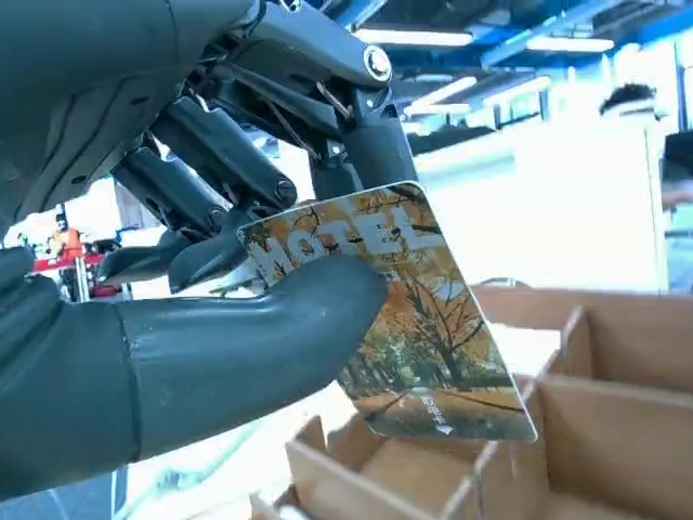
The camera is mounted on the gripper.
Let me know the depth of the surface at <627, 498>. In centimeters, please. The depth is 17.0cm.
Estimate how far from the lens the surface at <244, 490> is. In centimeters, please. It's 33.1cm away.
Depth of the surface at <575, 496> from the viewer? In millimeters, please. Looks like 187mm.
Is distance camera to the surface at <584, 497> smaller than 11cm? No.
